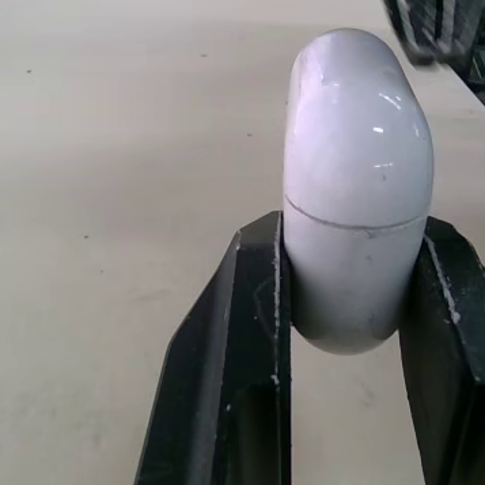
- Does the white earbud case measure less than 3 cm from side to side?
A. No
B. Yes
- B. Yes
- How far is the white earbud case from me, looking through this camera?
A. 6.5 cm
B. 3.6 cm
C. 11.7 cm
D. 21.1 cm
- A. 6.5 cm
- Give me the longest visible dimension of the white earbud case.
A. 7.9 cm
B. 4.8 cm
- B. 4.8 cm
